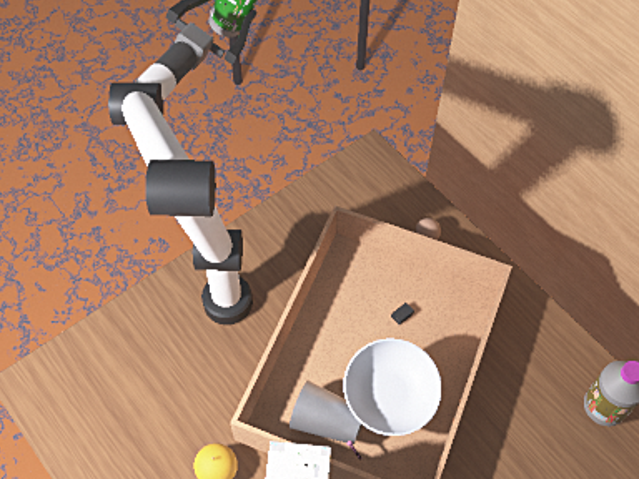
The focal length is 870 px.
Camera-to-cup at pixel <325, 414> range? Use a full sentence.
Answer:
The cup at pixel <325, 414> is at a depth of 1.25 metres.
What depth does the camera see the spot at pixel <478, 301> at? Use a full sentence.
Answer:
Looking through the camera, the spot at pixel <478, 301> is about 1.42 metres away.
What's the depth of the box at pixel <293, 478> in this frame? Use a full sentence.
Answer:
The box at pixel <293, 478> lies at roughly 1.06 metres from the camera.
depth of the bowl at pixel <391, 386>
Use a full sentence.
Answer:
Seen from the camera, the bowl at pixel <391, 386> lies at a depth of 1.28 metres.
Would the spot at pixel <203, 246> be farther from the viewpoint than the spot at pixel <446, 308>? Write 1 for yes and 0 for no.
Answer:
0
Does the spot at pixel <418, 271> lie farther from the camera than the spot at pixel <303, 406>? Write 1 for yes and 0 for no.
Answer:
1
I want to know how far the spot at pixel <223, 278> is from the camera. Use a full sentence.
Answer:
The spot at pixel <223, 278> has a depth from the camera of 1.30 metres.
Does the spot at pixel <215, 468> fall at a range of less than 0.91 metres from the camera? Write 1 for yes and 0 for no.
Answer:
0
